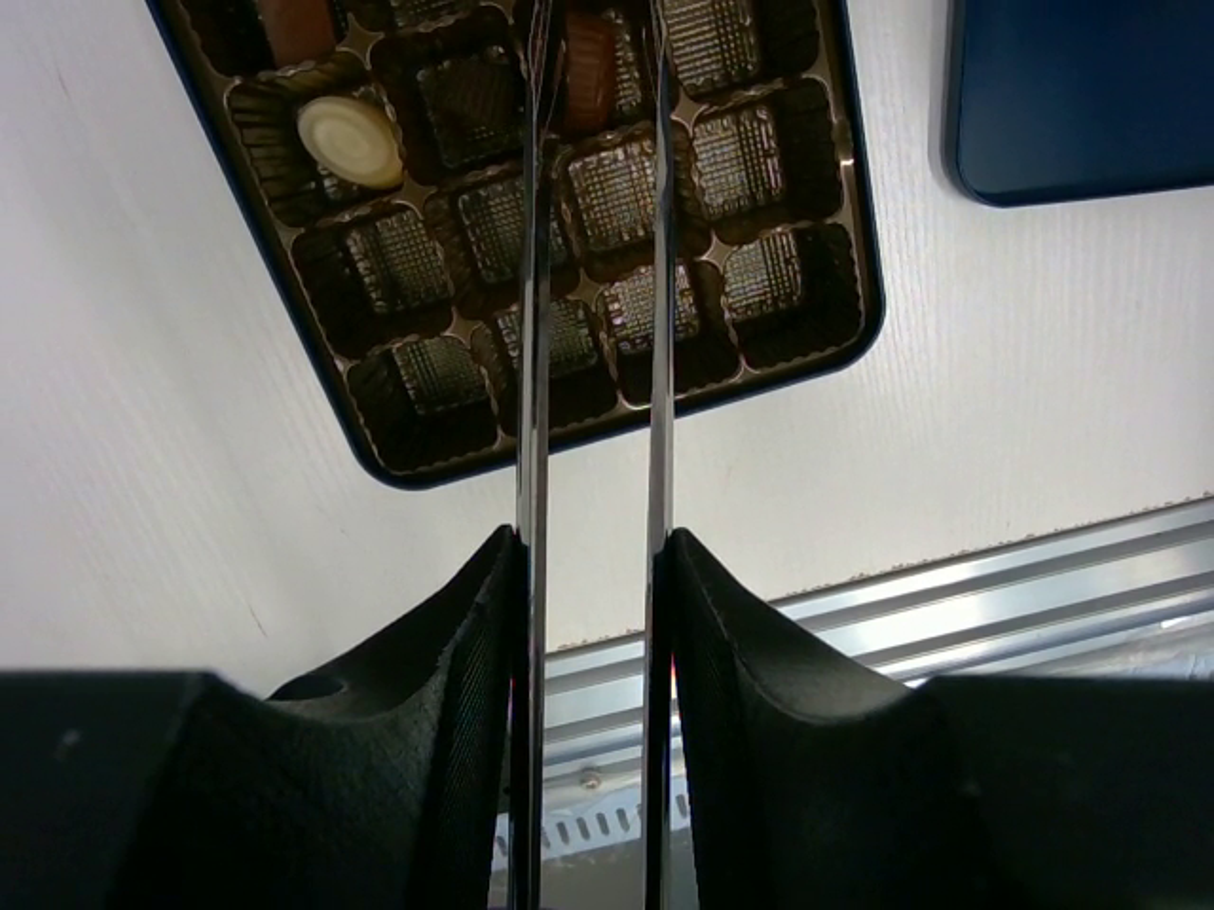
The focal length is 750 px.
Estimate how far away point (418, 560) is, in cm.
33.0
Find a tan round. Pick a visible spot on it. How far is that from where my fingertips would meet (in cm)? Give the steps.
Where the fingertips would meet: pixel (592, 550), depth ~ 14.9 cm
Tan round: pixel (344, 131), depth ~ 24.4 cm
Ahead = object depth - fingertip depth = 24.4 - 14.9 = 9.5 cm
Right of the fingertips ~ -8.4 cm
Down from the fingertips ~ -12.6 cm
Total distance = sqrt(ahead**2 + right**2 + down**2) = sqrt(9.5**2 + (-8.4)**2 + (-12.6)**2) = 17.9 cm
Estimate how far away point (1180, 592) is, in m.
0.36
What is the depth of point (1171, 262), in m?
0.30
